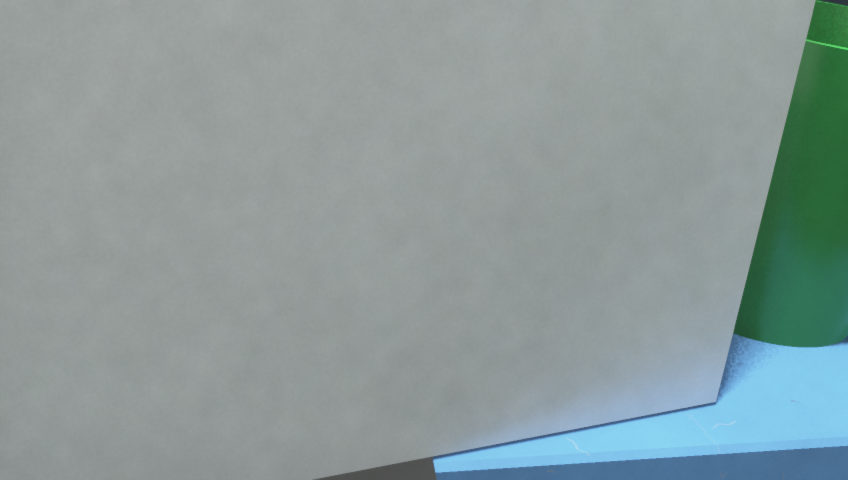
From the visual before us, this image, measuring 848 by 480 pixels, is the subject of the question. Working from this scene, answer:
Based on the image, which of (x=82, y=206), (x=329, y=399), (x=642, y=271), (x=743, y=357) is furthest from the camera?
(x=743, y=357)

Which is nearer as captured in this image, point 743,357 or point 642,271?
point 642,271

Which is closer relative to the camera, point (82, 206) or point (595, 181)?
point (82, 206)

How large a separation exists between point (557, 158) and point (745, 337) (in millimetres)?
161

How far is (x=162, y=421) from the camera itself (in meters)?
0.332

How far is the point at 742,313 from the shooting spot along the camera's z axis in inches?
19.53

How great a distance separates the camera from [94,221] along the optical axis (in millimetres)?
303

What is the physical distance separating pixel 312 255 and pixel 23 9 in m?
0.093

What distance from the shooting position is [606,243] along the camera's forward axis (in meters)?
0.391

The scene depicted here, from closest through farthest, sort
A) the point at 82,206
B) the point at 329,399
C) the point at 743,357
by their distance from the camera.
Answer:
the point at 82,206 < the point at 329,399 < the point at 743,357

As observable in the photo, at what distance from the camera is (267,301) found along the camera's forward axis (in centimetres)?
33.6

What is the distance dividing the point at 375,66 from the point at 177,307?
7.1cm

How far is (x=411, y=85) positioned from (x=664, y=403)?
149mm

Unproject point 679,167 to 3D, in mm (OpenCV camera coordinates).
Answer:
(71, -20, 395)

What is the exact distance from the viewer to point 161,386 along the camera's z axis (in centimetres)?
32.8

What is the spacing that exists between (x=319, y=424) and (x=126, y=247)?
0.251ft

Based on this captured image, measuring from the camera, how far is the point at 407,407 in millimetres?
373

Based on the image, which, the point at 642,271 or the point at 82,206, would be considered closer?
the point at 82,206

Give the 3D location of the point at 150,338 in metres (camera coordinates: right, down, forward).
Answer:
(-0.062, 0.022, 0.322)

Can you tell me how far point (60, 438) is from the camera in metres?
0.319

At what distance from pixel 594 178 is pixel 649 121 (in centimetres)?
2.2

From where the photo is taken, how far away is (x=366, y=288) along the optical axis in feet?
1.150

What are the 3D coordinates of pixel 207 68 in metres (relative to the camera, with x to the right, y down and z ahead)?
(-0.046, -0.036, 0.304)
